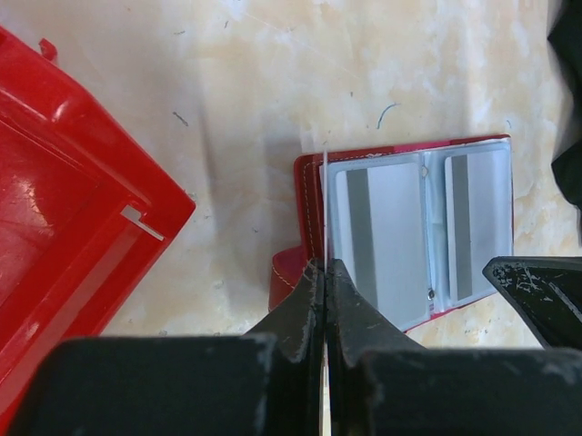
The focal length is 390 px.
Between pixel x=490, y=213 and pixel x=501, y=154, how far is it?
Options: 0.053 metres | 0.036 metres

0.036 metres

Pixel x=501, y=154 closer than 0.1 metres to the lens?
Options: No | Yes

No

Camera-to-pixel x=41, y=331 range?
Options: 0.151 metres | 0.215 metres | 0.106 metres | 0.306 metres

0.106 metres

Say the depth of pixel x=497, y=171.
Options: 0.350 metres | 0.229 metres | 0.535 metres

0.229 metres

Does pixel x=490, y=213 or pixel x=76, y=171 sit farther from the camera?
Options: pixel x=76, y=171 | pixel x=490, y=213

pixel x=490, y=213

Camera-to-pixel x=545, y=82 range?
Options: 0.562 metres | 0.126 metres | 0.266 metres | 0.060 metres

0.266 metres

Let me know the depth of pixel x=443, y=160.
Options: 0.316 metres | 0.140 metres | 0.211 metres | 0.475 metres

0.211 metres

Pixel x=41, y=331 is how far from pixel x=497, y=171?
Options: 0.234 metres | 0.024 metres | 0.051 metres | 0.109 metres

0.234 metres

